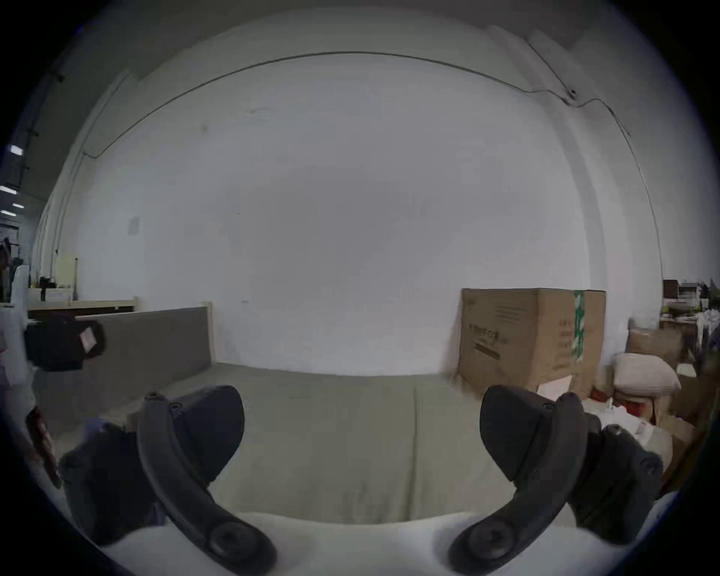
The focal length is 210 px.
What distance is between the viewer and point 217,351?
113.2cm

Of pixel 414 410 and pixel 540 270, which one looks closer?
pixel 414 410

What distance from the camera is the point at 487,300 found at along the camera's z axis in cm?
88.6

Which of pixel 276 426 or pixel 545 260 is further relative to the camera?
pixel 545 260

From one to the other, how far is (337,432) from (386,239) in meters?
0.946

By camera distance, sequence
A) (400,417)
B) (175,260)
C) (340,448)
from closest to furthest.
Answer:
1. (340,448)
2. (400,417)
3. (175,260)

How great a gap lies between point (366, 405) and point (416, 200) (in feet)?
3.574

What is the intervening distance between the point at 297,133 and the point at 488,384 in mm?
1814

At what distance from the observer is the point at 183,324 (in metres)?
0.858

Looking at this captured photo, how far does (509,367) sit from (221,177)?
1.941 meters

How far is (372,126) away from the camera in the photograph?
114.5 centimetres

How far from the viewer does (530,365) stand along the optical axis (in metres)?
0.545

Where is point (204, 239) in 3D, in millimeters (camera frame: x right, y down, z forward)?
(-1021, -320, 1142)

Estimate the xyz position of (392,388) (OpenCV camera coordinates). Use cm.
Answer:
(15.6, 48.7, 95.5)

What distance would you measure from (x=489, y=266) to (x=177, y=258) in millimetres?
2080

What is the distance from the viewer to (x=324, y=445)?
0.521 meters

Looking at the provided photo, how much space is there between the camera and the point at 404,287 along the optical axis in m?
1.146

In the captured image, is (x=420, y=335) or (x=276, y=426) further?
(x=420, y=335)

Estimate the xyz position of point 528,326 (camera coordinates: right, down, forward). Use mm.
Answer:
(586, 132, 583)

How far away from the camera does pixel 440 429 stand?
59.4 cm

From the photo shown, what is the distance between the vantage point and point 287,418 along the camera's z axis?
64.9cm

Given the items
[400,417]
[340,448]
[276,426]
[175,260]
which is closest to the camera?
[340,448]

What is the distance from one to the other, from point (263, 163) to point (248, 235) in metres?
0.502
